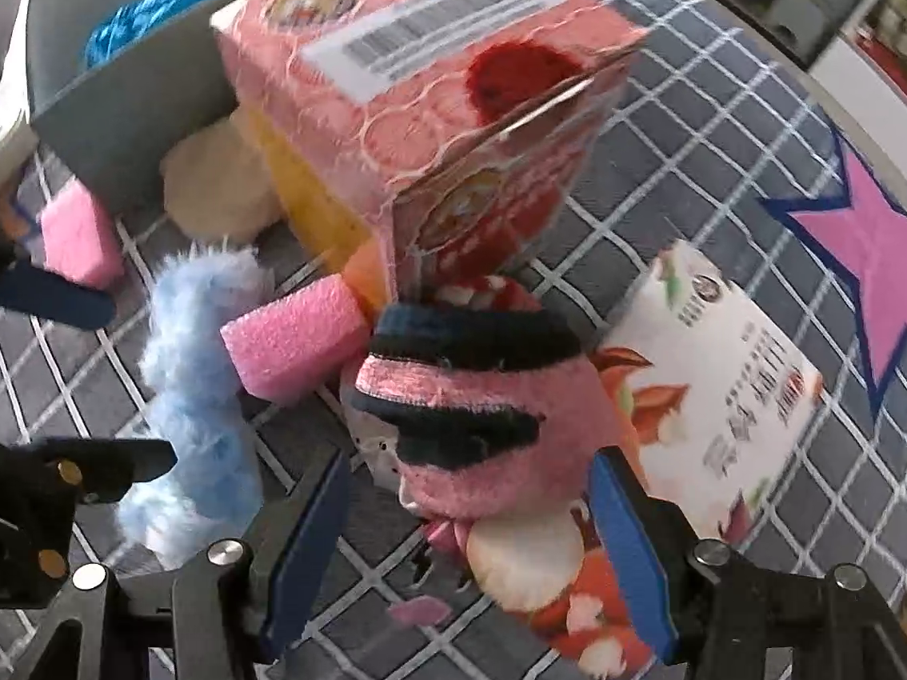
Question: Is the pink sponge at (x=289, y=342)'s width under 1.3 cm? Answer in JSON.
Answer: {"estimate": false}

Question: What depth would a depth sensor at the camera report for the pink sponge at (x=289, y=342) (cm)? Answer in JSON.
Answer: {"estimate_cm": 15.0}

